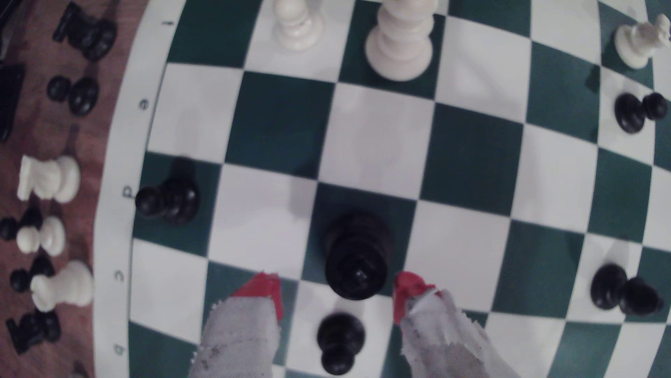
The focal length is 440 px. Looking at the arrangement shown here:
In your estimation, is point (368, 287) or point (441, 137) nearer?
point (368, 287)

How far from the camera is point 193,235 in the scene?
16.0 cm

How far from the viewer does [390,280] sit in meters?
0.157

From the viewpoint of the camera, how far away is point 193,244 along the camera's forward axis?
0.160 meters

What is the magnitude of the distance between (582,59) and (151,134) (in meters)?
0.189

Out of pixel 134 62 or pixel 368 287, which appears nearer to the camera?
pixel 368 287

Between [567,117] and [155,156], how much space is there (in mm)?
171

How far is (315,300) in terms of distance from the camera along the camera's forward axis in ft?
0.522

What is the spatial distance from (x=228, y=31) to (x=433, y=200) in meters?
0.107

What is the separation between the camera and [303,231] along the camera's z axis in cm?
15.9

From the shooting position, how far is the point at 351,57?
0.158 m

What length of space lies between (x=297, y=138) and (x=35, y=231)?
0.130 m

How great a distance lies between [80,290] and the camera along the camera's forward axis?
15.3 centimetres

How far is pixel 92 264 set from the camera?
0.162 meters

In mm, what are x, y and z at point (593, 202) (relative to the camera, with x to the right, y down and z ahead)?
(101, 2, 156)

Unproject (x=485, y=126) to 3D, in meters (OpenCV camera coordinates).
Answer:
(0.051, -0.027, 0.157)

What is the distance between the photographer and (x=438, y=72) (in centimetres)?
15.7

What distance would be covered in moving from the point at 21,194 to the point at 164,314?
86 millimetres

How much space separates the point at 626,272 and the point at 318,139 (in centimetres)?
14.8

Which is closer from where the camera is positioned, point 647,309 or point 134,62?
point 647,309

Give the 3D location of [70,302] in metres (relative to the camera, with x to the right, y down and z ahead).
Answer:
(-0.129, 0.048, 0.150)
